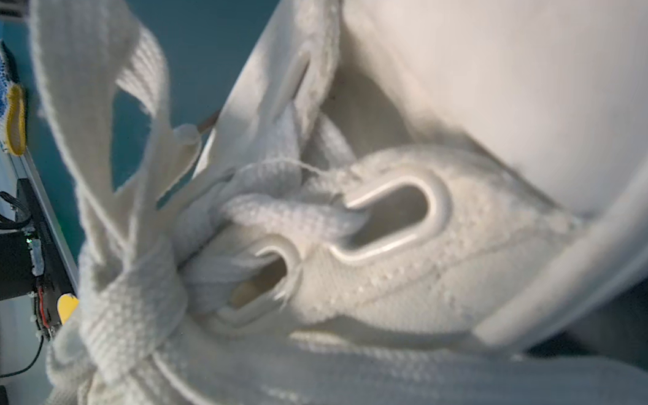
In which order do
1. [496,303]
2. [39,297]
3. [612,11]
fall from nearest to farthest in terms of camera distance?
1. [612,11]
2. [496,303]
3. [39,297]

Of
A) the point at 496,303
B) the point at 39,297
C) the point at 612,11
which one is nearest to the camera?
the point at 612,11

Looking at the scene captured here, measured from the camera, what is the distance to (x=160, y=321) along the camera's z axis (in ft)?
0.252

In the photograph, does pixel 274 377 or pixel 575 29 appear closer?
pixel 575 29

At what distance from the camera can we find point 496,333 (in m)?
0.070

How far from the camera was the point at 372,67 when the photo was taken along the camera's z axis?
0.073 metres

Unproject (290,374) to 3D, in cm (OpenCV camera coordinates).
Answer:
(-0.6, 2.8, 7.4)

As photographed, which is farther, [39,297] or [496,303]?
[39,297]

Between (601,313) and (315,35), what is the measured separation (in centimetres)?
8.6

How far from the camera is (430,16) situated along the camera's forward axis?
0.061m

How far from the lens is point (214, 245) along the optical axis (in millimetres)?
85

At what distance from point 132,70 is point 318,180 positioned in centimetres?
4.2

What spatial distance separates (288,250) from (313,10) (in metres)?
0.043

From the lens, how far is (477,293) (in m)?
0.067

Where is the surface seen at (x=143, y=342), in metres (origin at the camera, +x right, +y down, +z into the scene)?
(-0.033, 0.024, 0.076)

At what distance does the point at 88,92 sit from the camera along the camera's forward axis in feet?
0.233

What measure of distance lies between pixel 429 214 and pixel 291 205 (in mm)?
25

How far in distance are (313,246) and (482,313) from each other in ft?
0.101

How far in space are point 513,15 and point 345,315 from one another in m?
0.053

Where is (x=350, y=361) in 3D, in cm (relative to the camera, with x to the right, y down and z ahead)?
(0.5, 2.6, 7.3)

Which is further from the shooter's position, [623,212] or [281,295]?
[281,295]

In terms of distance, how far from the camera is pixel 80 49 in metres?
0.069

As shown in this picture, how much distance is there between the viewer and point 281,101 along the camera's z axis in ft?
0.275
